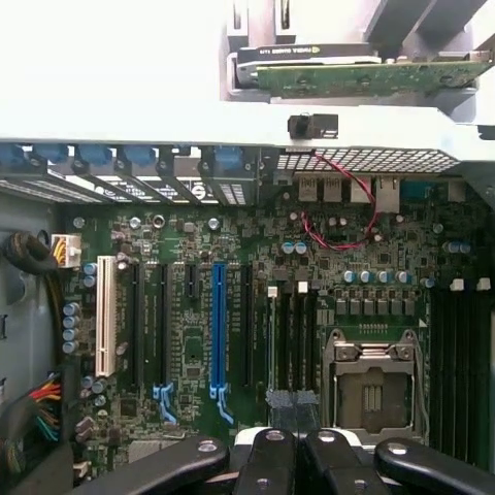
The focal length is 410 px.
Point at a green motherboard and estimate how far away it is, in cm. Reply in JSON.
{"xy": [188, 260], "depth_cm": 30.8}
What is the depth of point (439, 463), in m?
0.09
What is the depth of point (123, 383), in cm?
30.5
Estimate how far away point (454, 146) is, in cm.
17.2
